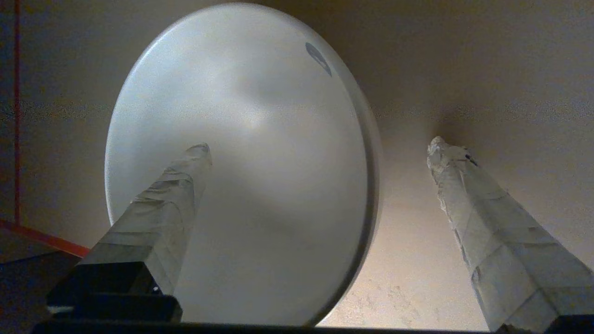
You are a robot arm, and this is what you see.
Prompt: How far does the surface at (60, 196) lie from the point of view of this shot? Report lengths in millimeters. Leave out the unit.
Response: 241

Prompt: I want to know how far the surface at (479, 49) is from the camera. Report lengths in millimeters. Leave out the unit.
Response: 109

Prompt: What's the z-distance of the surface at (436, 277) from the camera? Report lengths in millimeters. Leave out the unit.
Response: 115

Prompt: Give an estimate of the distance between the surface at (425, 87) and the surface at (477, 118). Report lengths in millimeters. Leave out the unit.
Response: 22

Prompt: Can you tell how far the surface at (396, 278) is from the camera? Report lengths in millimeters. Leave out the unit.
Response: 122

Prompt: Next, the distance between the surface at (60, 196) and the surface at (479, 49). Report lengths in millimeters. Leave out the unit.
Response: 300

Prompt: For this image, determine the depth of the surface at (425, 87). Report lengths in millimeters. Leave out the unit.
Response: 118

